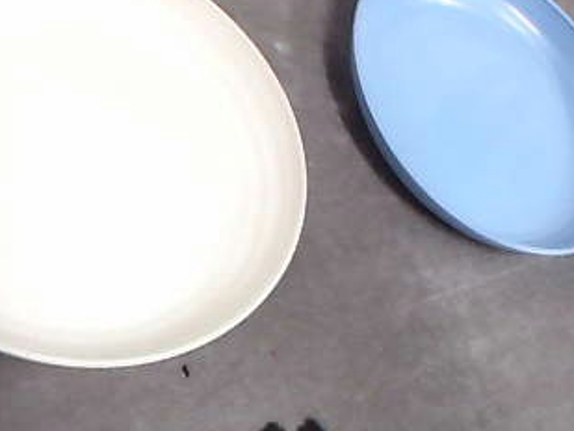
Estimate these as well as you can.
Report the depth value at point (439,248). 0.449 meters.
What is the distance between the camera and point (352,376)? 0.391 meters.
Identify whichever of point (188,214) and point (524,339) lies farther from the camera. Point (524,339).
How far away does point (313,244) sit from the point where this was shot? 0.414 meters.
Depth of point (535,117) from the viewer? 0.526 meters.
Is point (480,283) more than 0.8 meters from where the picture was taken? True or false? False.
